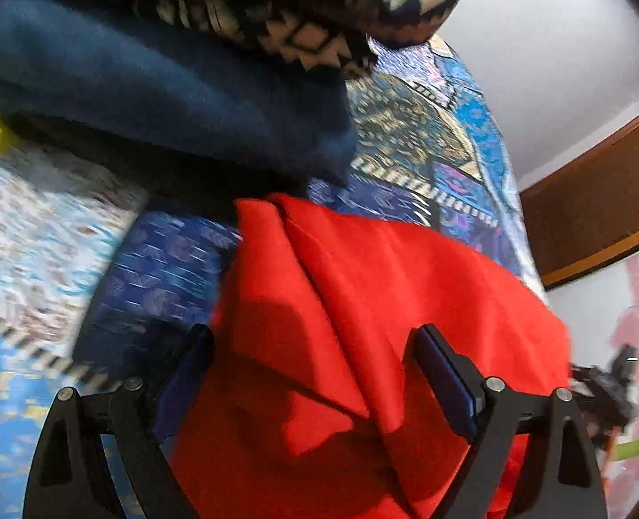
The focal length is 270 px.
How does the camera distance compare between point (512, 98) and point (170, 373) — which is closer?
point (170, 373)

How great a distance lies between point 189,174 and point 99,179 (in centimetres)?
6.4

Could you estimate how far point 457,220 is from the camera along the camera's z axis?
0.199 metres

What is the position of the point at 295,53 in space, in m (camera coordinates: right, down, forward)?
(-0.008, -0.077, 0.080)

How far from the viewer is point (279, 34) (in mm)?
71

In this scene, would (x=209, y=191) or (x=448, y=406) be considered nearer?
(x=448, y=406)

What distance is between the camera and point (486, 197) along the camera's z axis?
22.9 centimetres

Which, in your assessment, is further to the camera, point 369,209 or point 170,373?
point 369,209

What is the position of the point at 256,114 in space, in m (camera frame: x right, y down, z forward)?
(-0.024, -0.055, 0.091)

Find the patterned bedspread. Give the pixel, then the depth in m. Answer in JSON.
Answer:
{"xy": [425, 145], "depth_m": 0.226}

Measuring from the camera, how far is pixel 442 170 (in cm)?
21.8

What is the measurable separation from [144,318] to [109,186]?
0.091 m

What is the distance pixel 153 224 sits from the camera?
0.448 feet

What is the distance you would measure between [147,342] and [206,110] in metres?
0.106

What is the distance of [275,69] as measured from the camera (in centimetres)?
8.8

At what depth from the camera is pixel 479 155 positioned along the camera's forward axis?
263 mm

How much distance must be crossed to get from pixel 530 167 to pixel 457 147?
2072mm

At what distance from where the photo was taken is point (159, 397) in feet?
0.198
